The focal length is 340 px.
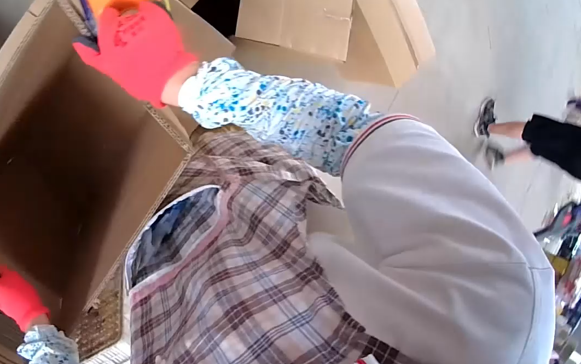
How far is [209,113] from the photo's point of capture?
1.070 ft

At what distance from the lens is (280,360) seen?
19.5cm

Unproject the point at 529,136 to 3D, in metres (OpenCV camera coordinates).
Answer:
(1.581, -0.212, 1.782)

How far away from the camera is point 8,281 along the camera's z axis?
35.1cm

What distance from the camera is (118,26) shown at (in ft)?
0.923

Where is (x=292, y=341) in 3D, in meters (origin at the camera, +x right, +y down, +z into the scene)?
(0.006, 0.101, 0.199)

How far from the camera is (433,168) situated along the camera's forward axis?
245mm

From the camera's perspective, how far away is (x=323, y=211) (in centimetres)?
39.2

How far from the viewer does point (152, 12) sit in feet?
0.986

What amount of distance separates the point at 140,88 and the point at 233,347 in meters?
0.250

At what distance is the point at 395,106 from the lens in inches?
68.62

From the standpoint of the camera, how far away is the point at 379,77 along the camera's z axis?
5.153 ft

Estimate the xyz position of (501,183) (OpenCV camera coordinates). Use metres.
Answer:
(1.601, 0.069, 2.186)

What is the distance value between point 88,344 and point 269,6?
1.278 m
